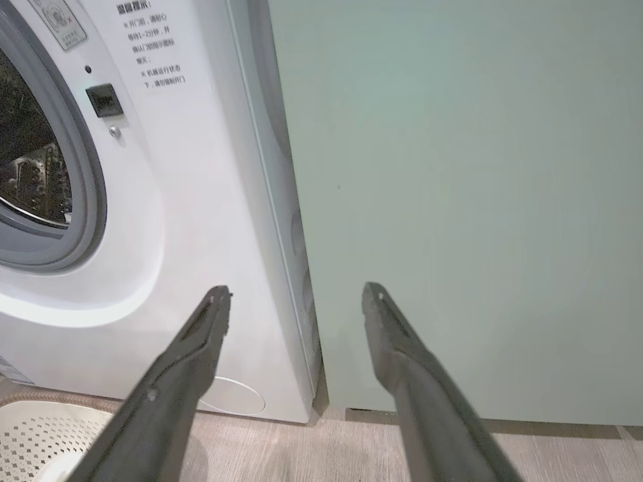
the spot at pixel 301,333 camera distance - 37.7 centimeters
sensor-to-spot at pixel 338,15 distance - 17.7 centimeters
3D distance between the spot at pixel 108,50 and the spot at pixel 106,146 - 8.6 centimeters
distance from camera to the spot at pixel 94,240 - 32.0 centimeters
